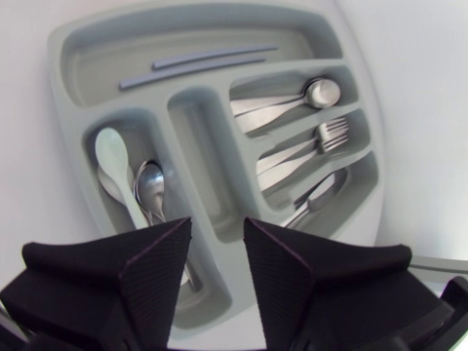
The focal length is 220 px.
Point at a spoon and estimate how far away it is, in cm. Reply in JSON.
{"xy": [149, 176], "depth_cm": 16.6}
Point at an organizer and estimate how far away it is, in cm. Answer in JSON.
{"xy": [182, 101], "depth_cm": 17.5}
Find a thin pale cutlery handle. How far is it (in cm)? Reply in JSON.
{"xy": [278, 174], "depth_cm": 24.0}
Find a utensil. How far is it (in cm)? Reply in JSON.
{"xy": [321, 94], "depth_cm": 27.4}
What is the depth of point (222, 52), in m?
0.221
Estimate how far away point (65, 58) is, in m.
0.132
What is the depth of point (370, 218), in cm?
37.6
